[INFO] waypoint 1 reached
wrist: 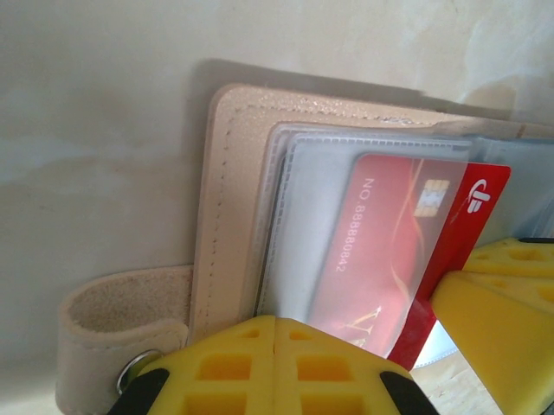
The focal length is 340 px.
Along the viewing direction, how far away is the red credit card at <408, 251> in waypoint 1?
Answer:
0.100 meters.
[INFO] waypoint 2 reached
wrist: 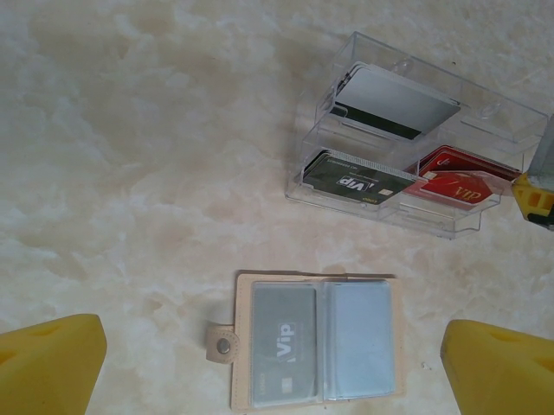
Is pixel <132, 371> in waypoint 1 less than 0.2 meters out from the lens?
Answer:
Yep.
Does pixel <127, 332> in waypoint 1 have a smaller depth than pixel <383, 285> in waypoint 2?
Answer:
Yep.
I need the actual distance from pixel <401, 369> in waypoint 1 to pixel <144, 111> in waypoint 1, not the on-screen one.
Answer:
0.068 meters.
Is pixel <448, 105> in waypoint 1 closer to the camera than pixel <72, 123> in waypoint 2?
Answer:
Yep.
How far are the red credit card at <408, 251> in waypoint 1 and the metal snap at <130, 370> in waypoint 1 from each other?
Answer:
0.079 meters.
